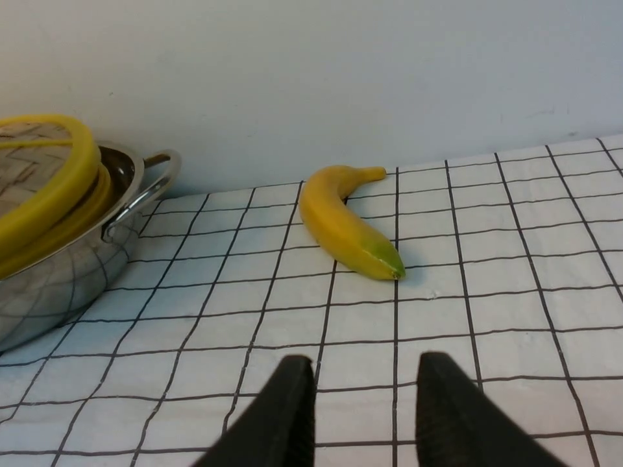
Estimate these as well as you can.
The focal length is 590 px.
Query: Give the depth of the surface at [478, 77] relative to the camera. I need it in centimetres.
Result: 50.9 cm
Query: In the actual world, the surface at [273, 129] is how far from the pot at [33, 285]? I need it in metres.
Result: 0.249 m
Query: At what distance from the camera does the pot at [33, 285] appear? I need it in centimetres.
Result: 40.2 cm
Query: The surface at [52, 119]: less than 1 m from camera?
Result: yes
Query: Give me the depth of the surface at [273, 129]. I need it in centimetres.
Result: 55.3 cm
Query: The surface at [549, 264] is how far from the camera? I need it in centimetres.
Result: 39.3 cm
